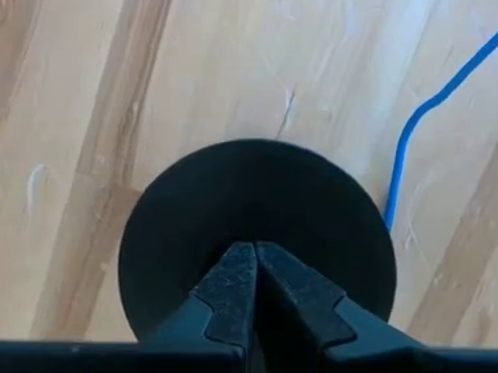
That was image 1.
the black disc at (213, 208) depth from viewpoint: 122 millimeters.
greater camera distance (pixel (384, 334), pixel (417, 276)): Pixel (417, 276).
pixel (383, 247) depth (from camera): 124 millimeters.
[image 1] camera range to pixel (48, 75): 129 millimeters.
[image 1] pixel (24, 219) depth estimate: 133 millimeters.
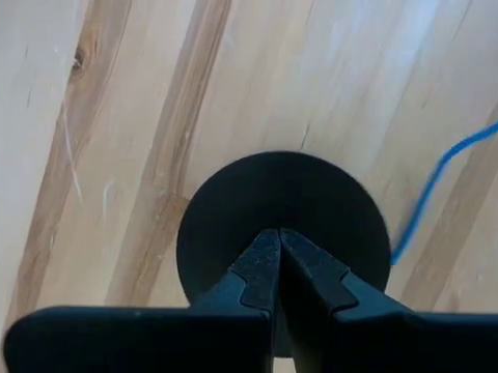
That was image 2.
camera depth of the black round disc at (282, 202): 129 millimeters.
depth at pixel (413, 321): 34 millimeters.
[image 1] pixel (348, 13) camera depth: 129 millimeters.
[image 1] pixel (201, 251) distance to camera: 121 millimeters.
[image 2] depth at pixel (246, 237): 131 millimeters.
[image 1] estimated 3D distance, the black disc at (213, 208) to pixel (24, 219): 64 millimeters.
